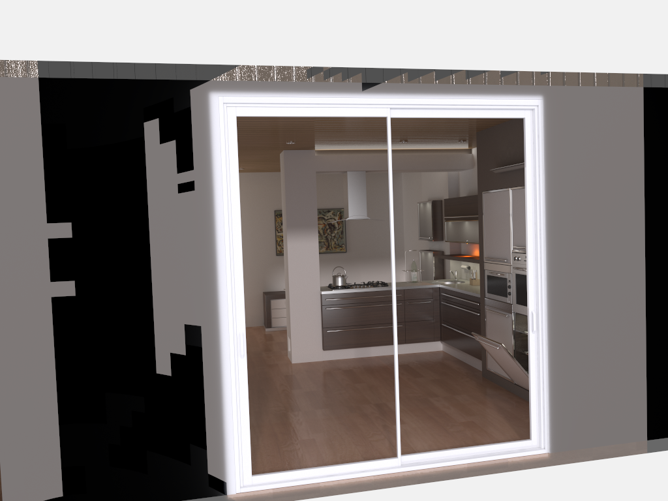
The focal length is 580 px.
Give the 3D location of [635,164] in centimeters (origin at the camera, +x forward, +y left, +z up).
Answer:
(436, -227, 65)

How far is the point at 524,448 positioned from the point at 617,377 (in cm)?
90

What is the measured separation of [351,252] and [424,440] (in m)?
6.06

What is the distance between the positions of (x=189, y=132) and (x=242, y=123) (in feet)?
5.44

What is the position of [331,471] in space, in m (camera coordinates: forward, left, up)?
(3.98, 0.02, -1.53)

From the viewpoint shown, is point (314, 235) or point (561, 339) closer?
point (561, 339)

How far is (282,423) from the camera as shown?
515cm

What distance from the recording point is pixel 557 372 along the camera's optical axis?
429 cm

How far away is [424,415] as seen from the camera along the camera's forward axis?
17.2ft

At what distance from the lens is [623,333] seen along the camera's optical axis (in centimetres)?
439

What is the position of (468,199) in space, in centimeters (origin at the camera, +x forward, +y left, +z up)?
(724, -169, 64)

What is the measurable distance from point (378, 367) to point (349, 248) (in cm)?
379

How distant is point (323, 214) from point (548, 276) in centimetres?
642

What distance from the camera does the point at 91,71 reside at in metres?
3.54

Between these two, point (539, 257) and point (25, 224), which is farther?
point (539, 257)

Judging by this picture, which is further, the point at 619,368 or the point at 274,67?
the point at 619,368

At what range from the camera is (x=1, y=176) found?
3458 millimetres

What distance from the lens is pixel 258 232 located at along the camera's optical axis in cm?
1014

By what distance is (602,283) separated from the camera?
171 inches

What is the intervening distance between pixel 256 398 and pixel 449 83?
12.0ft

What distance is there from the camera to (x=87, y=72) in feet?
11.6

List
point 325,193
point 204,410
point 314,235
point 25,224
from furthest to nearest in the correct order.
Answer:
point 325,193 > point 314,235 > point 204,410 > point 25,224

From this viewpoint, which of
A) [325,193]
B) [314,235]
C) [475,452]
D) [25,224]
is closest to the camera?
[25,224]
